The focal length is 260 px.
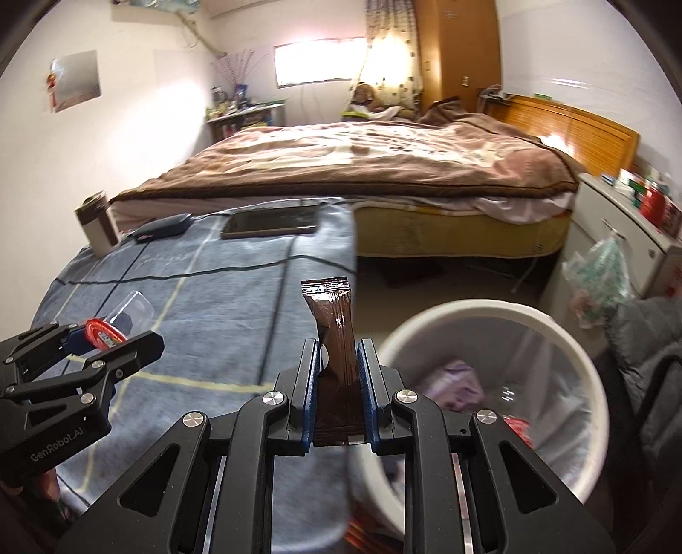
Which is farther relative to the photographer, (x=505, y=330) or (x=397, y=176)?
(x=397, y=176)

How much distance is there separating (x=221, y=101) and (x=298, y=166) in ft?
7.311

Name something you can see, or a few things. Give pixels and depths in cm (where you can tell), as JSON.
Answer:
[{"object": "brown snack wrapper", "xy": [333, 324], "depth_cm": 11.9}, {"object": "white cabinet", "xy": [621, 227]}, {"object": "bed", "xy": [362, 166], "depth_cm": 77.8}, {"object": "white bin", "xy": [571, 341]}, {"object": "cup", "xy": [130, 309], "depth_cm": 13.2}, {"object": "hanging bag", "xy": [601, 273]}]

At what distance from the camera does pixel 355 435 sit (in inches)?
3.82

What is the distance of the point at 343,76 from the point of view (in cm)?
205.3

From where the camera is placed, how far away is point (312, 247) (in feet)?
1.076

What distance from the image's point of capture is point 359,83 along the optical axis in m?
2.016

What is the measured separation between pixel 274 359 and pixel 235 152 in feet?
4.271

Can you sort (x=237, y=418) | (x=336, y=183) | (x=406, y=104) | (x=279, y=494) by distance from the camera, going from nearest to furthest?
1. (x=237, y=418)
2. (x=279, y=494)
3. (x=336, y=183)
4. (x=406, y=104)

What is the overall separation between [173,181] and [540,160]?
1.298 metres

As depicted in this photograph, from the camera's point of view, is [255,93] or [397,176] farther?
[255,93]

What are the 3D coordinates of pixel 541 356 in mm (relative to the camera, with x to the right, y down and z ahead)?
(224, 79, 210)

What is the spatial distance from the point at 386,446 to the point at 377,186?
710 mm

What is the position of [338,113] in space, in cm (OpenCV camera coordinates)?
(5.4, -176.3, 231.6)

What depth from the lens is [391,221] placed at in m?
0.716

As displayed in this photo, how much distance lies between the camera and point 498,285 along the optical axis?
3.060ft

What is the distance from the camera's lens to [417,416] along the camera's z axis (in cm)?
6.7

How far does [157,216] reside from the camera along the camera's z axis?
71.8cm
